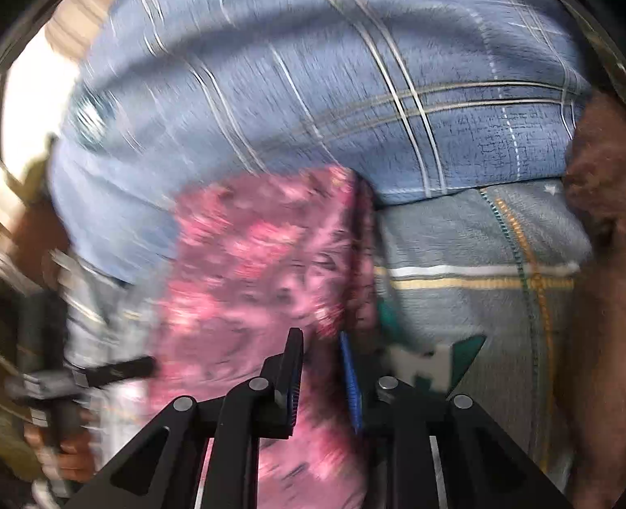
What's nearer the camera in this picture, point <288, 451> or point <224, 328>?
point <288, 451>

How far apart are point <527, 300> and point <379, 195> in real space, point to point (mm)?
150

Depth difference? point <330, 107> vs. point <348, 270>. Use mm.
30

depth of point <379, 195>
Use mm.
215

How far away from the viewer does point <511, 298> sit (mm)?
110

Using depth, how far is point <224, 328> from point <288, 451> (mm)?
93

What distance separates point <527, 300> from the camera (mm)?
103

